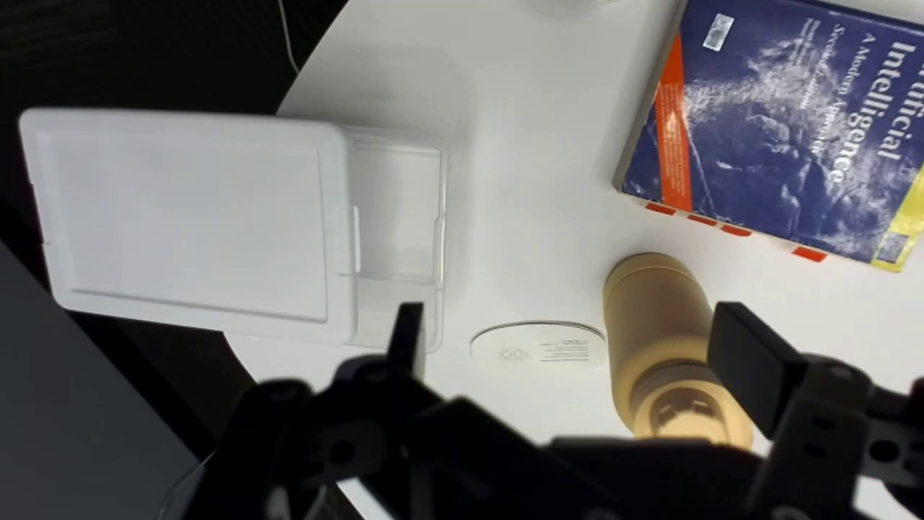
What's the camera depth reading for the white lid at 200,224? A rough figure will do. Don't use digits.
Four hundred eighty millimetres.
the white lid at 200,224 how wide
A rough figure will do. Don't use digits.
One hundred ninety-nine millimetres.
